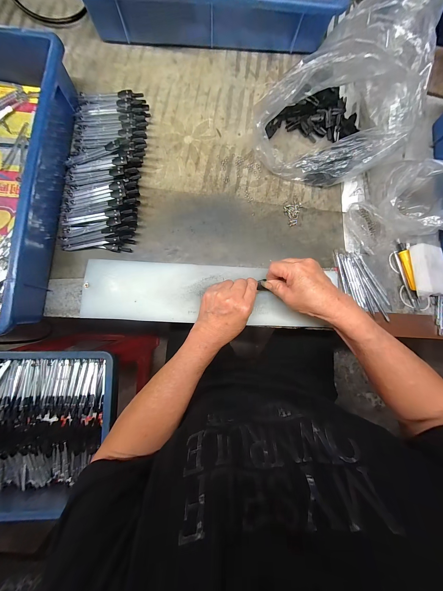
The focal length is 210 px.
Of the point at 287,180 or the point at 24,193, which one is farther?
the point at 287,180

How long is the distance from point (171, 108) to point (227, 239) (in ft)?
0.849

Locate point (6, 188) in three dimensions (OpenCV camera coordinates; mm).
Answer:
(-341, -170, 336)

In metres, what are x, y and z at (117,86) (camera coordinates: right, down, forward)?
(-0.181, -0.363, 0.369)

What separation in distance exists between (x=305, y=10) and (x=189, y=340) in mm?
538

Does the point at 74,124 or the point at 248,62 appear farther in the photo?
the point at 248,62

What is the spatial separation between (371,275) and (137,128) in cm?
45.6

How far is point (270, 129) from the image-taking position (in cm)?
37.1

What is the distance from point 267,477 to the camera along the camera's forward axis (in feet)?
0.617

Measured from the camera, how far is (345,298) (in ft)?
0.872

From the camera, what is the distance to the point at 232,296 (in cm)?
27.9

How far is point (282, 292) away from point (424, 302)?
0.265 metres

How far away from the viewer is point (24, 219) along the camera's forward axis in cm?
26.9

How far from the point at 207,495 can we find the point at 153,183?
1.361 ft

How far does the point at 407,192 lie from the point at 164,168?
422mm

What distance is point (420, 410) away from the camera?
23.9 centimetres

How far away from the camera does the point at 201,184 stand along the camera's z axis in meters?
0.368

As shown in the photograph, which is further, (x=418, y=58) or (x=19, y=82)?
(x=19, y=82)

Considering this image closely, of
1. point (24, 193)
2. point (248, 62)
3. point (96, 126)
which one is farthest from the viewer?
point (248, 62)

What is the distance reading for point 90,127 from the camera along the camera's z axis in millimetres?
345

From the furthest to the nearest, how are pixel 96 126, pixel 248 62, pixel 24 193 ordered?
pixel 248 62 > pixel 96 126 > pixel 24 193

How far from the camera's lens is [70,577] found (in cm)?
14.7

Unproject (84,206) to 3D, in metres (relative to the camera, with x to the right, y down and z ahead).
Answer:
(-0.208, -0.135, 0.323)
